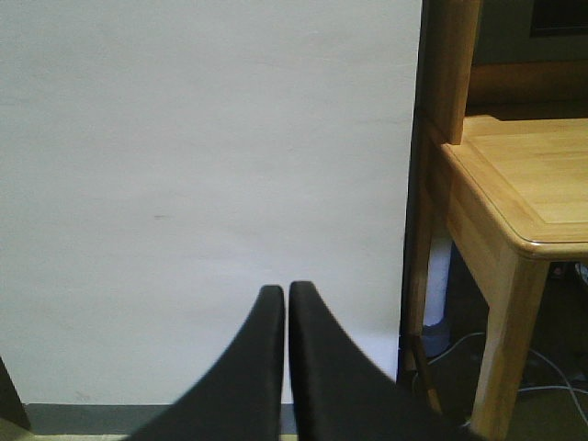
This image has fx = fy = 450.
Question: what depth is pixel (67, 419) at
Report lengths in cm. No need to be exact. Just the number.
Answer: 113

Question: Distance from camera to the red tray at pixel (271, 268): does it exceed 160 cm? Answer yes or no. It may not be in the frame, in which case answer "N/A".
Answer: N/A

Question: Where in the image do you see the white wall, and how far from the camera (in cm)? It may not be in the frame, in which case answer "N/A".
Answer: (201, 183), 80 cm

